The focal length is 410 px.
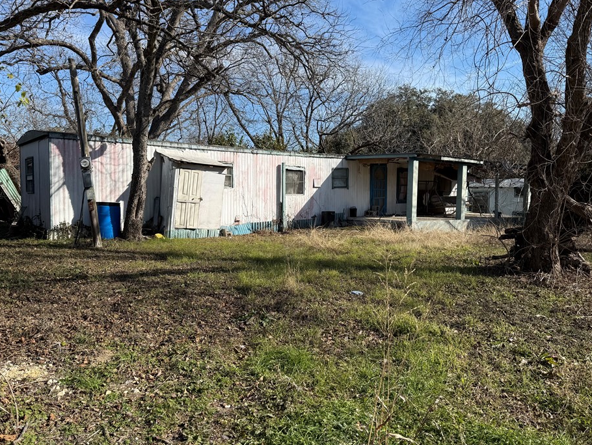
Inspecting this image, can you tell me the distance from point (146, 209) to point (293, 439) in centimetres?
999

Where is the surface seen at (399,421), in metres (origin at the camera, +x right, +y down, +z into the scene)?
(0.67, 1.27, 2.69)

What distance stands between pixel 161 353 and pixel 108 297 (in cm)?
201

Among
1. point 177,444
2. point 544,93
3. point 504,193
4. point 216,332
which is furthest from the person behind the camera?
point 504,193

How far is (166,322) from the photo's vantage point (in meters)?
4.52

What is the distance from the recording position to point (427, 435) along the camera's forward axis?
2.58m

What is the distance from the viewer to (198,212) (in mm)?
11438

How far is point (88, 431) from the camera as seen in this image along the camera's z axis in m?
2.56

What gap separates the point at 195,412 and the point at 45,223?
9.14 metres

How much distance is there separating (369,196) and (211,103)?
10.4 meters

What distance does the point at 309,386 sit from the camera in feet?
10.4

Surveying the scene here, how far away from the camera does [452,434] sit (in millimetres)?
2585

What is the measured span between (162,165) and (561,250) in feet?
30.7

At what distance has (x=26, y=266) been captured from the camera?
6872 millimetres

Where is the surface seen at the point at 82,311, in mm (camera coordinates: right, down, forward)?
(-2493, 1041, 4757)

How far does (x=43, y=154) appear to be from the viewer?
10021 millimetres

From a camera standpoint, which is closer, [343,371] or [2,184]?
[343,371]

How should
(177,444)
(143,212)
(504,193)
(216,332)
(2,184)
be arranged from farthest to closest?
(504,193), (2,184), (143,212), (216,332), (177,444)

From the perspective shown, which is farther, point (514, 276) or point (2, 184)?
point (2, 184)

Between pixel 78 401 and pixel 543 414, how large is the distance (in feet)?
10.6

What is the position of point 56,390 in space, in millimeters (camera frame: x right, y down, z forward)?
(-1768, 1236, 3003)

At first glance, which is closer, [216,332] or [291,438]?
[291,438]

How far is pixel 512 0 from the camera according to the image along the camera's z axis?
5.36 m
